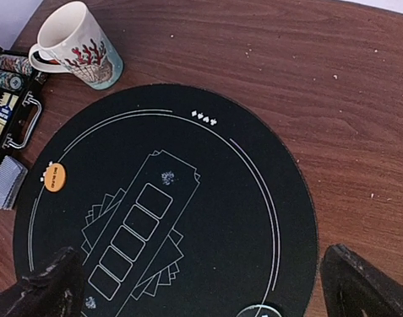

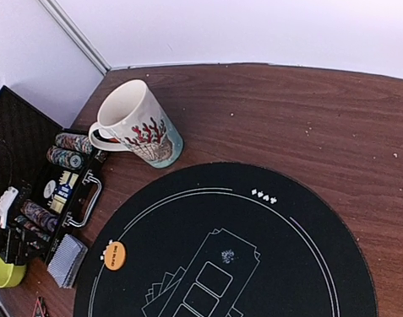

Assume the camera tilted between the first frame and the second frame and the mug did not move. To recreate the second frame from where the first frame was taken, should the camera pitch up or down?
Up.

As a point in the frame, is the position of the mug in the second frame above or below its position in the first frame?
Below.

